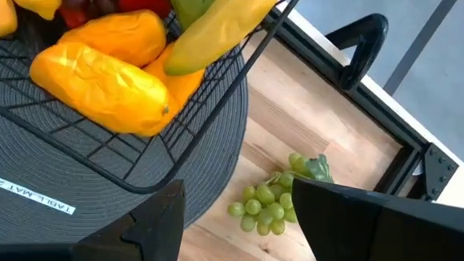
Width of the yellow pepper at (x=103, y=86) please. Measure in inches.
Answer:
Around 2.0 inches
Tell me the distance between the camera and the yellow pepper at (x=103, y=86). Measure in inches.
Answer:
Around 7.9 inches
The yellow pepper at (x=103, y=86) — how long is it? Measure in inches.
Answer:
Around 4.2 inches
